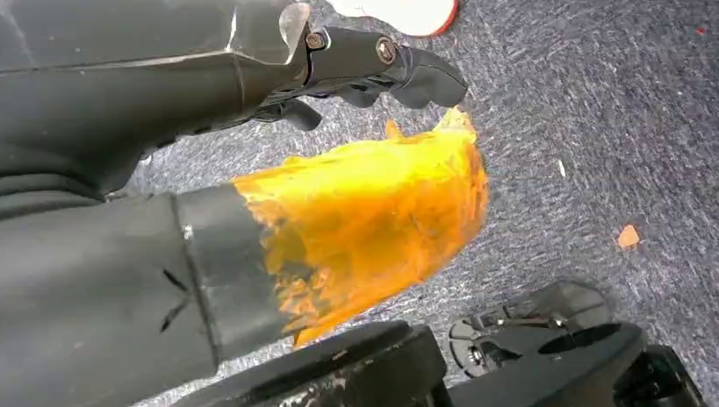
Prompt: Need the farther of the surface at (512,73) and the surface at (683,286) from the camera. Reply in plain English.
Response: The surface at (512,73) is further.

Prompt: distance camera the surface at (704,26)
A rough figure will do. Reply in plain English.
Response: Depth: 454 mm.

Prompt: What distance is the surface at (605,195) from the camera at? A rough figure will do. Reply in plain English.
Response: It's about 495 mm away.

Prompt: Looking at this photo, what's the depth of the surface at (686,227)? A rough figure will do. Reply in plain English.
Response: I'd estimate 449 mm.

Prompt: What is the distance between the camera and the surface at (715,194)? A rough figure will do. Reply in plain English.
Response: That's 438 mm.

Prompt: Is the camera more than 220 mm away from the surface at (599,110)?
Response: yes

